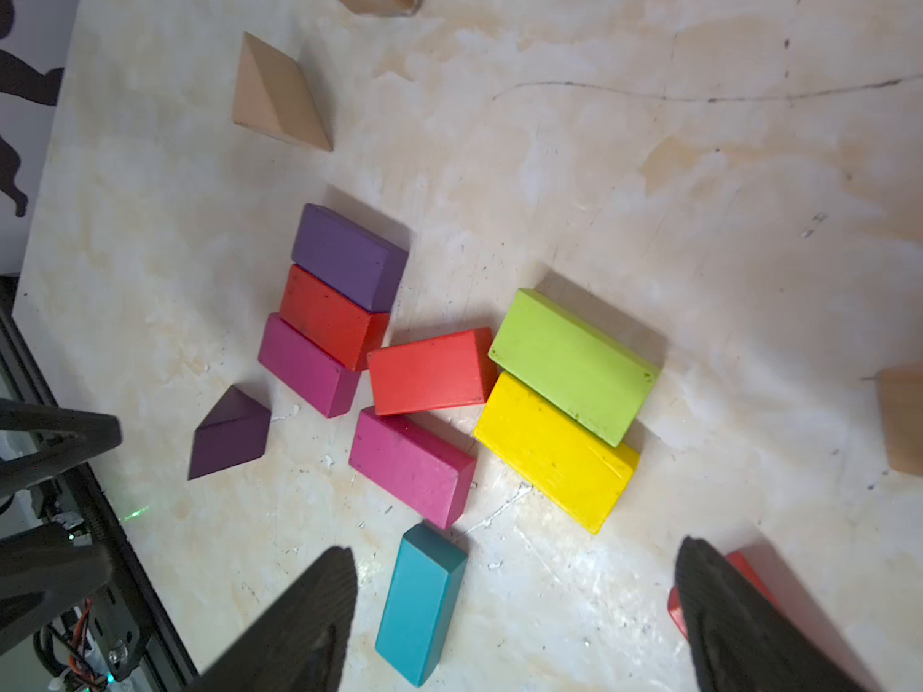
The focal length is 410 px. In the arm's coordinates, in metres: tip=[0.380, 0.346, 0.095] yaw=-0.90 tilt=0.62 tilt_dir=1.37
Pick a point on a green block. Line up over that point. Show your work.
Green block: pixel (575, 364)
Spot straight below the gripper: (590, 475)
Gap right in the picture ≈ -0.006 m
Gap up in the picture ≈ 0.039 m
Picture right, in the arm's axes = (cos(yaw), sin(yaw)) = (cos(-0.90), sin(-0.90)) = (0.622, -0.783)
Picture up, in the arm's axes = (-sin(yaw), cos(yaw)) = (0.783, 0.622)
Move = gap right × picture right + gap up × picture up = -0.006 × (0.622, -0.783) + 0.039 × (0.783, 0.622) = (0.027, 0.029) m
Target = tip + move = (0.380, 0.346) + (0.027, 0.029) = (0.407, 0.375) m
Distance to move = √(0.027² + 0.029²) = 0.040 m
Already lined up (within 0.02 m)? 0.040 ≥ 0.02, so no
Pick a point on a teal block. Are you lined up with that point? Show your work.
Teal block: pixel (421, 606)
Spot straight below the gripper: (590, 475)
Gap right in the picture ≈ -0.080 m
Gap up in the picture ≈ -0.068 m
Picture right, in the arm's axes = (cos(yaw), sin(yaw)) = (cos(-0.90), sin(-0.90)) = (0.622, -0.783)
Picture up, in the arm's axes = (-sin(yaw), cos(yaw)) = (0.783, 0.622)
Move = gap right × picture right + gap up × picture up = -0.080 × (0.622, -0.783) + (-0.068) × (0.783, 0.622) = (-0.103, 0.020) m
Target = tip + move = (0.380, 0.346) + (-0.103, 0.020) = (0.277, 0.366) m
Distance to move = √((-0.103)² + 0.020²) = 0.105 m
Lined up (within 0.02 m)? 0.105 ≥ 0.02, so no
